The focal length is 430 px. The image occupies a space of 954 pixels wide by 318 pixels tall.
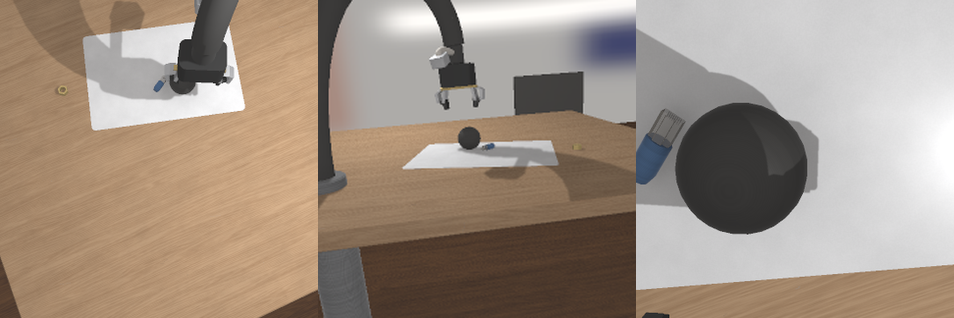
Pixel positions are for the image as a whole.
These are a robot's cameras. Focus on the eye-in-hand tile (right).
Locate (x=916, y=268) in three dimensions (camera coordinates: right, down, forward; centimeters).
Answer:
(6.4, 5.8, 22.8)

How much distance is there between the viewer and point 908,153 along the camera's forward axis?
21.1cm

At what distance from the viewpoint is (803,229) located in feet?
0.74

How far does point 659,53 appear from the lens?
0.20 meters

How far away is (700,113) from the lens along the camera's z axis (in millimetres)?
211

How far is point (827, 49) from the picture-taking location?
199mm

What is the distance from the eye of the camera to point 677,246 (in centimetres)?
23.3

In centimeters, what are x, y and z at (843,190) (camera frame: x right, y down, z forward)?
(2.5, 1.6, 21.8)

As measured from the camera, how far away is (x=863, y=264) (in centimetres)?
22.9

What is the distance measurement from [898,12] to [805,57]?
4.5 cm

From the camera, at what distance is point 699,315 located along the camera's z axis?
0.24 meters
